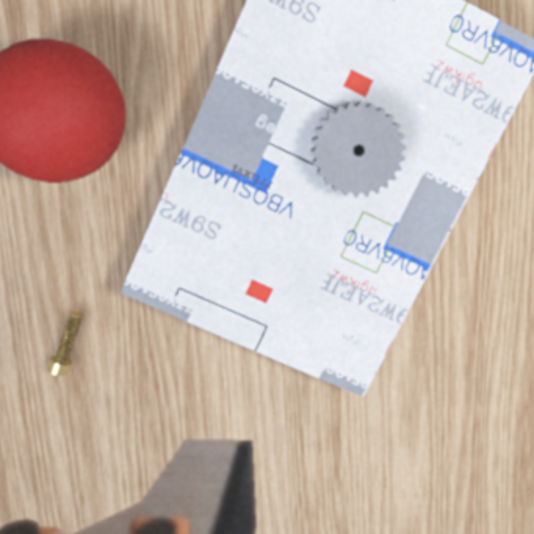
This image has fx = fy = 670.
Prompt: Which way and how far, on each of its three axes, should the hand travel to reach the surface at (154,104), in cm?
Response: 11.6 centimetres to the left, 5.1 centimetres up, 29.3 centimetres forward

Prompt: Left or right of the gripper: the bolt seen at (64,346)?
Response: Left

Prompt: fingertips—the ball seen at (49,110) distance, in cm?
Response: 27.0 centimetres

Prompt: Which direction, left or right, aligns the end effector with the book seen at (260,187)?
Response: Left

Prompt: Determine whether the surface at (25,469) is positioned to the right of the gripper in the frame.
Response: No

